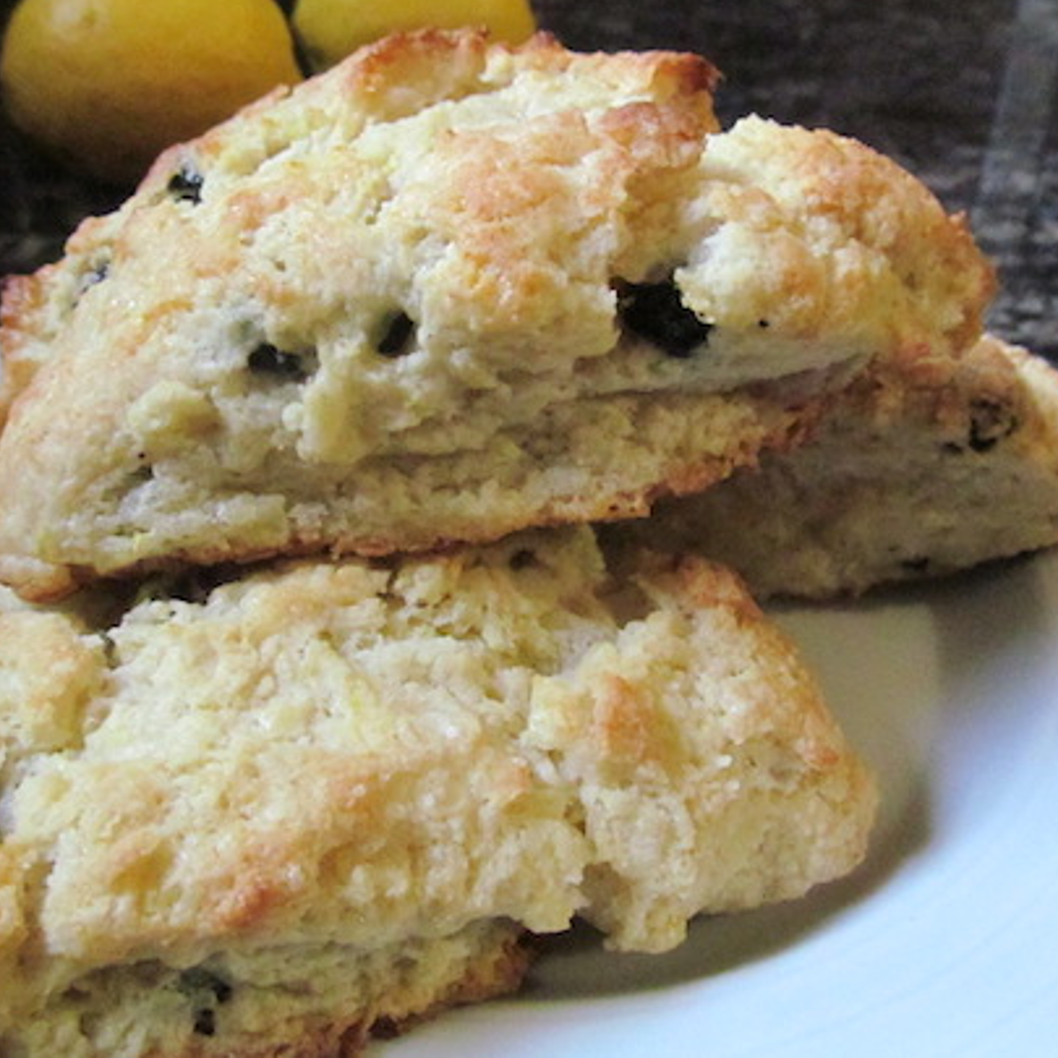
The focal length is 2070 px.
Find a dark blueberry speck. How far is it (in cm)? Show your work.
Pixel: (662, 317)
Edge pixels: (620, 288), (704, 343)
Span in pixels = √((704 − 620)² + (343 − 288)²) = 100 px
Real span ≈ 1.1 cm
Depth = focal length × real span / span in pixels = 2070 × 1.1 / 100 = 22.8 cm
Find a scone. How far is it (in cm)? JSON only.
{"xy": [450, 314], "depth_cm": 22.4}
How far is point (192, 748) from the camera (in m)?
0.219
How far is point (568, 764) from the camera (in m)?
0.226
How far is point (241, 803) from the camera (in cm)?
21.5
